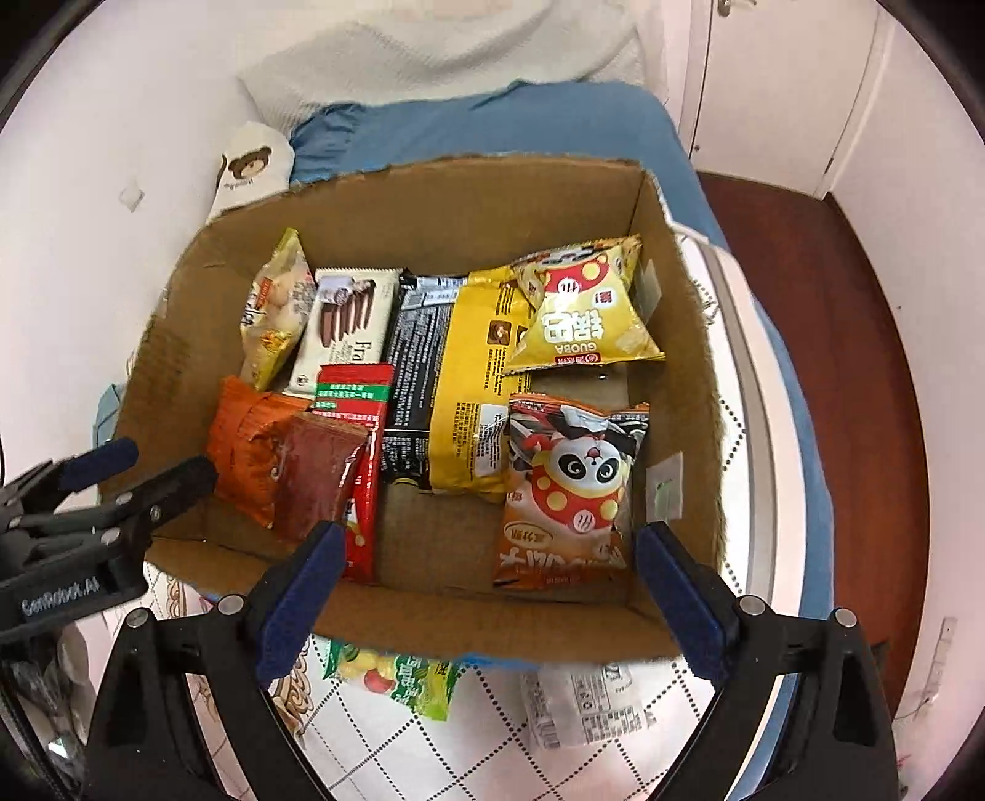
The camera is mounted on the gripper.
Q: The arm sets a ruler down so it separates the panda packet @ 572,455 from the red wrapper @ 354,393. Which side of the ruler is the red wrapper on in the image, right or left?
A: Left
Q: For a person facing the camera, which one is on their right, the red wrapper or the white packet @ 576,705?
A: The red wrapper
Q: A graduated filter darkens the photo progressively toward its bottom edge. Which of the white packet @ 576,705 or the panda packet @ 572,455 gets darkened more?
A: The white packet
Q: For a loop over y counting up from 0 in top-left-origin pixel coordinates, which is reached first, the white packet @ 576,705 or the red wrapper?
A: The red wrapper
